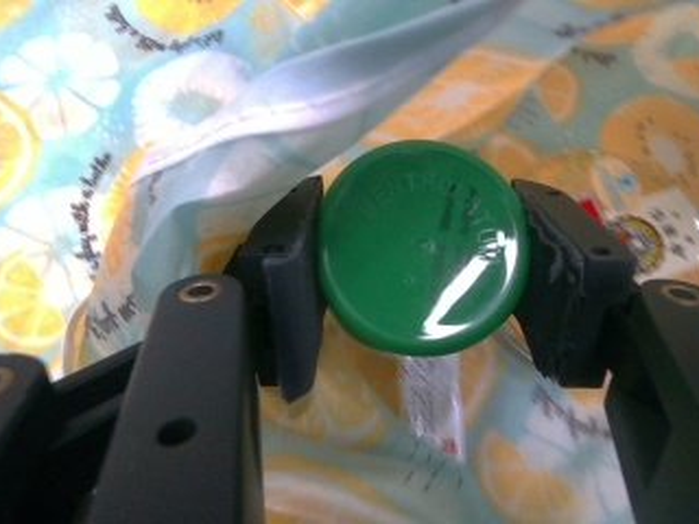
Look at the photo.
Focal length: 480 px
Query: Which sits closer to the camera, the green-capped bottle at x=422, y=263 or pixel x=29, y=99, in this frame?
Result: The green-capped bottle at x=422, y=263, it seems.
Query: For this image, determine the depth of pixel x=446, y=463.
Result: The depth is 13.9cm.
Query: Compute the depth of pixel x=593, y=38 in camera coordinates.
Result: Around 18.0cm.
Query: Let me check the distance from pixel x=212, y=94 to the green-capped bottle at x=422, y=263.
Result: roughly 13.0cm
